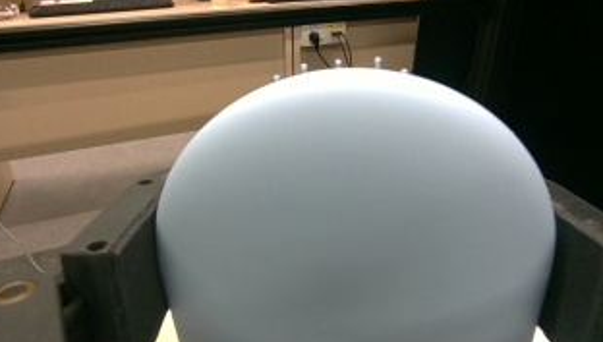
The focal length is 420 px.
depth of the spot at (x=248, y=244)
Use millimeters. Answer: 71 millimeters.
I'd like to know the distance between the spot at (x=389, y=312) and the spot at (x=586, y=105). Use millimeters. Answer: 1244 millimeters.
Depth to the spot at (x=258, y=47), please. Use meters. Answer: 1.503 meters.
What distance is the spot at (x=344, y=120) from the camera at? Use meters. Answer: 0.070 meters.
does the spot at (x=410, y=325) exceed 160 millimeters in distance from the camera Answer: No.
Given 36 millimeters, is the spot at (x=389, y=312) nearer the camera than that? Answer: No.
